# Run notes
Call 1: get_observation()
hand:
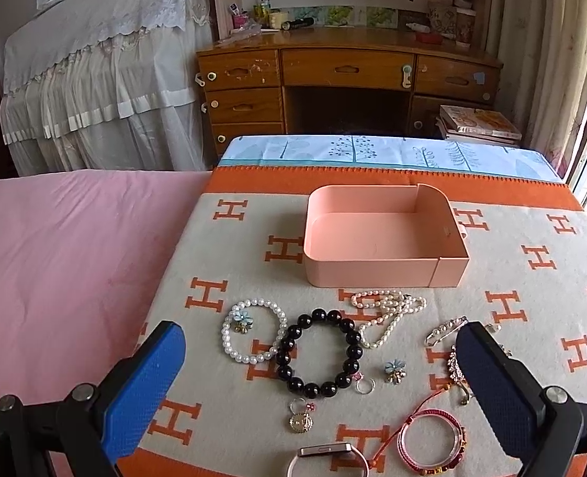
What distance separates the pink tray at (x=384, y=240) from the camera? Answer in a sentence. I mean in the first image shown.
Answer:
The camera is 394 mm from the pink tray at (x=384, y=240).
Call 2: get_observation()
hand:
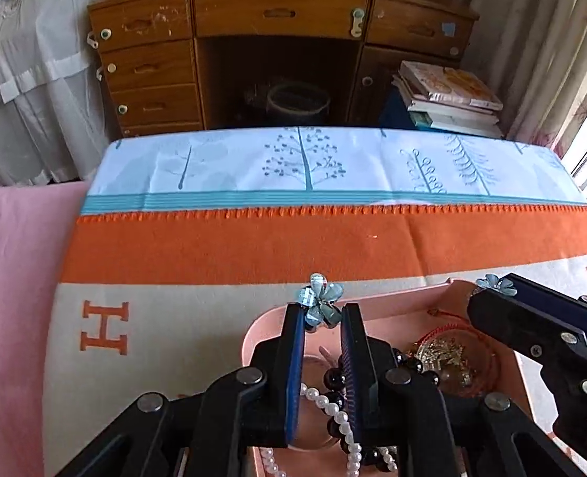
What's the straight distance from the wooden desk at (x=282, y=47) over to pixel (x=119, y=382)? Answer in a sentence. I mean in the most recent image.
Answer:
The distance is about 1214 mm.
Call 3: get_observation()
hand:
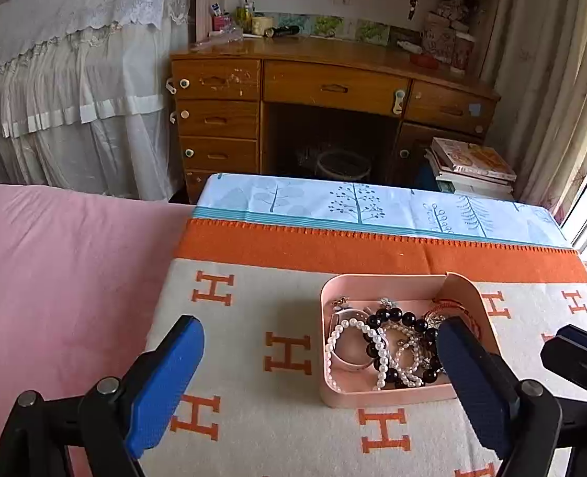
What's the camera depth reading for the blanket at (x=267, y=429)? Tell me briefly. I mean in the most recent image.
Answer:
251 mm, roughly.
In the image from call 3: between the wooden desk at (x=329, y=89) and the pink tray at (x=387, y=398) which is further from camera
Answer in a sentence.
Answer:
The wooden desk is the farther one.
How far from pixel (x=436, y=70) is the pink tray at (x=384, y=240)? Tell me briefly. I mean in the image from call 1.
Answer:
About 927 mm, straight-line.
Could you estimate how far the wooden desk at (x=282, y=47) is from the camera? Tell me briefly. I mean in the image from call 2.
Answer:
About 1075 mm from the camera.
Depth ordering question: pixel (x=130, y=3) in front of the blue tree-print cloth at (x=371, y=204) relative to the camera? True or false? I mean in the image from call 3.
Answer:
False.
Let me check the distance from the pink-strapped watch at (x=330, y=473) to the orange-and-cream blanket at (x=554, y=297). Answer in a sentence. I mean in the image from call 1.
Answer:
I get 328 mm.
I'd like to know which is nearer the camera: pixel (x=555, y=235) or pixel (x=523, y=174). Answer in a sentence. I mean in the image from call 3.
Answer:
That would be pixel (x=555, y=235).
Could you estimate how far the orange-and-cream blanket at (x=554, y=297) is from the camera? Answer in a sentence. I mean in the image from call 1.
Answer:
The orange-and-cream blanket at (x=554, y=297) sits about 297 mm away.
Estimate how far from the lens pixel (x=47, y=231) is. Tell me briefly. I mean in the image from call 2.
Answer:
Depth: 409 mm.
